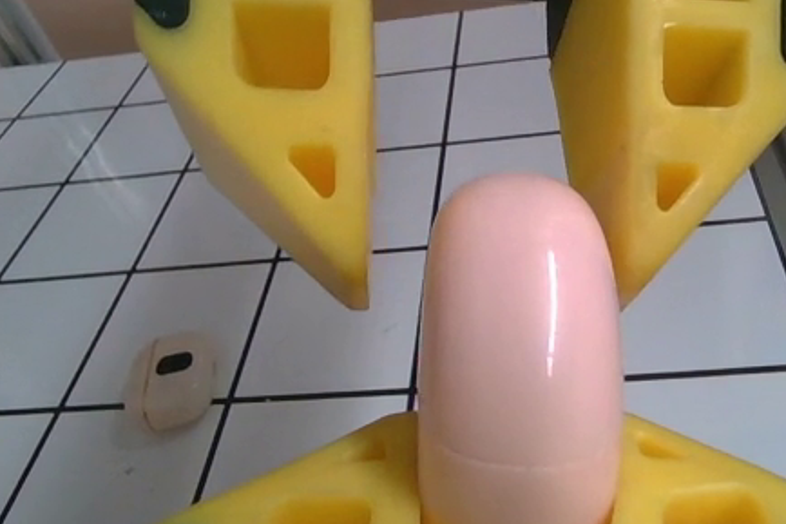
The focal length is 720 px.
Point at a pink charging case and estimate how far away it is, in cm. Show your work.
Position in the image: (520, 374)
Opposite edges: (421, 392), (622, 392)
Size in the image = 622 - 421 = 201 px
Physical size: about 1.9 cm
Distance = focal length * physical size / size in the image = 720 * 1.9 / 201 = 6.8 cm
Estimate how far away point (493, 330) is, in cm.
6.6
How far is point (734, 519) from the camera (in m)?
0.068
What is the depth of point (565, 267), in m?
0.069
